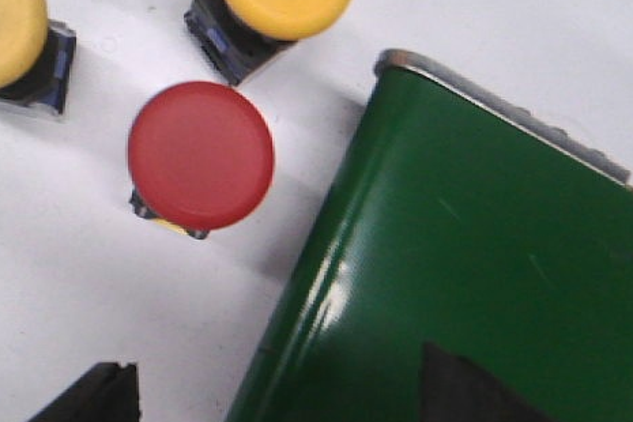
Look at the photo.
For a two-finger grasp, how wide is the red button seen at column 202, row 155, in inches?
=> I'd put it at 1.5 inches.
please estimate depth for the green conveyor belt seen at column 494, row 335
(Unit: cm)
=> The camera is 19.9 centimeters from the green conveyor belt seen at column 494, row 335.
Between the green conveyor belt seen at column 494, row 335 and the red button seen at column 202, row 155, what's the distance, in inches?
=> The distance is about 4.0 inches.
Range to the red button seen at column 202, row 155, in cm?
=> 17.3 centimeters, roughly.
